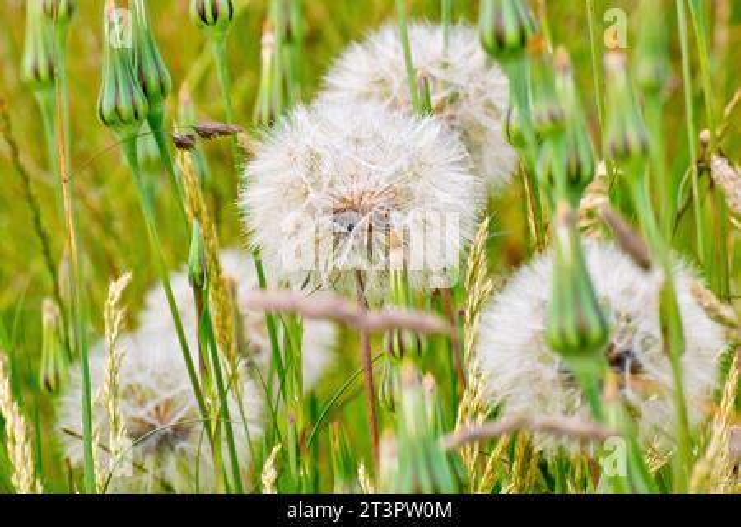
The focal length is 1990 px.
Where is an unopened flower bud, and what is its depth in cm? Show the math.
Location: (573, 297)
Endpoints: (562, 201), (580, 358)
Span in the image = √((580 − 562)² + (358 − 201)²) = 158 px
Physical span ≈ 4.5 cm
Depth = focal length × physical span / span in the image = 1990 × 4.5 / 158 = 56.7 cm
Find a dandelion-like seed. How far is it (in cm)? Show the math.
Location: (626, 345)
Endpoints: (481, 341), (718, 351)
Span in the image = √((718 − 481)² + (351 − 341)²) = 237 px
Physical span ≈ 8.0 cm
Depth = focal length × physical span / span in the image = 1990 × 8.0 / 237 = 67.2 cm
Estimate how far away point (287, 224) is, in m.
0.718
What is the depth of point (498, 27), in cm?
62.9
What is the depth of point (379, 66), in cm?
85.9
